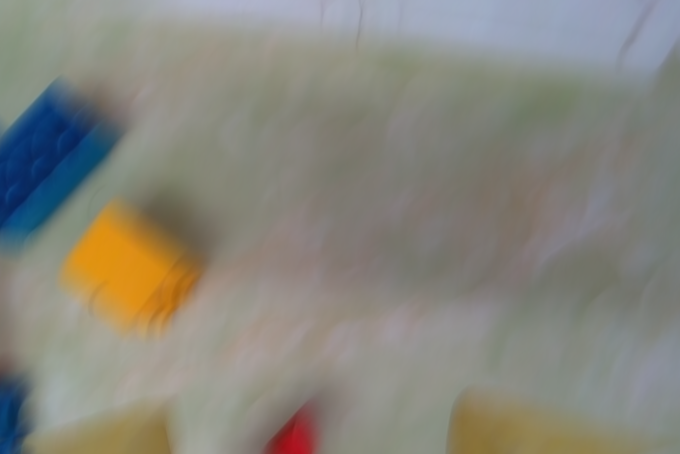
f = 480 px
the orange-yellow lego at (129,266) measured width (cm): 3
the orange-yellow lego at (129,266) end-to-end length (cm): 5
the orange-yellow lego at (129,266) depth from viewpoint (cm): 19
